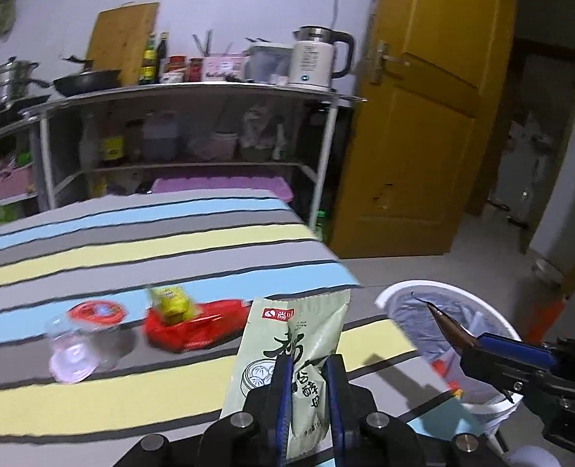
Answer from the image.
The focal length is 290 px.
> Measured from the camera, is the spot at (212, 76) farther than the spot at (353, 76)?
no
> Which is the closer of the two, the spot at (396, 92) or the spot at (335, 224)?
spot at (396, 92)
> Less than 270 mm between the lens and the spot at (455, 345)?
yes
